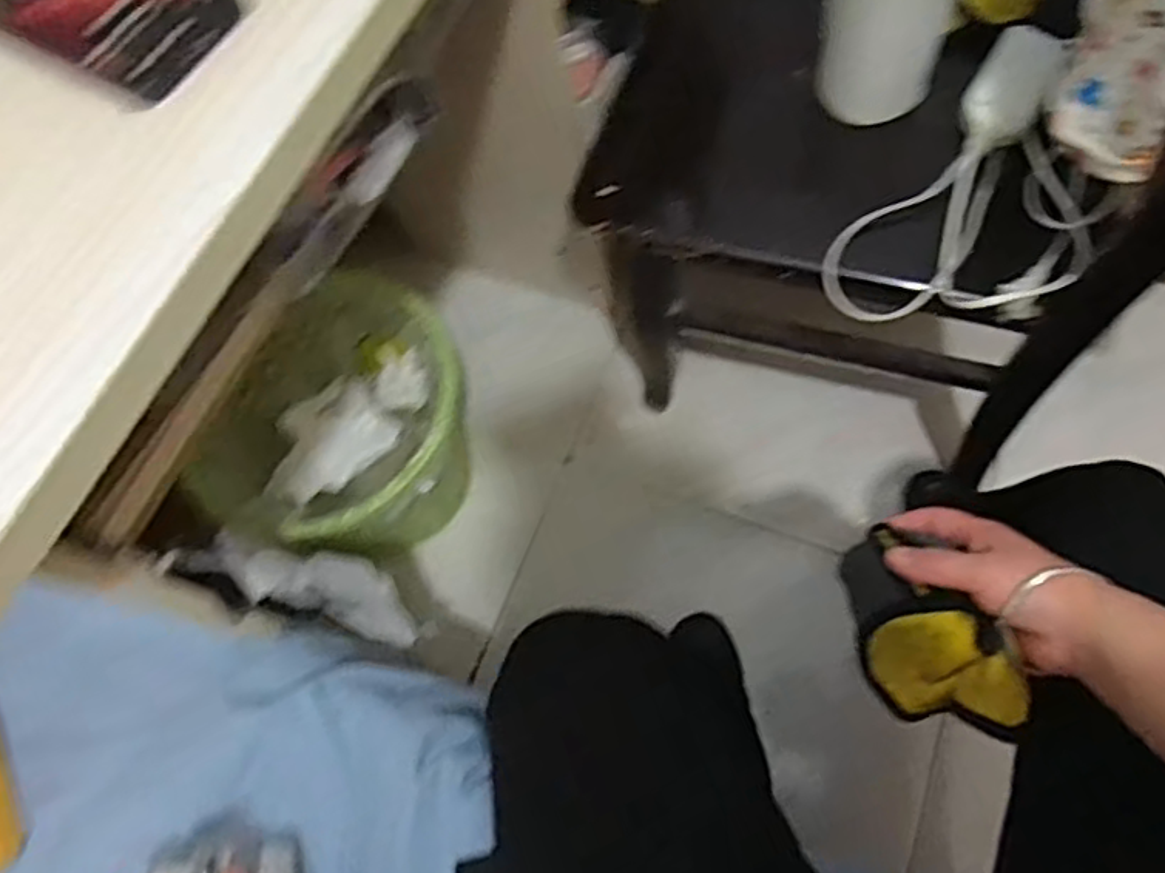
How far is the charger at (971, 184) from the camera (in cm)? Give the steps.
Edges: (1073, 40), (848, 317)
True size ≈ 28.0 cm
Apparent size = √((1073 − 848)² + (317 − 40)²) = 357 px
Focal length ≈ 870 px
Distance = focal length × true size ÷ apparent size = 870 × 28.0 ÷ 357 = 68.2 cm
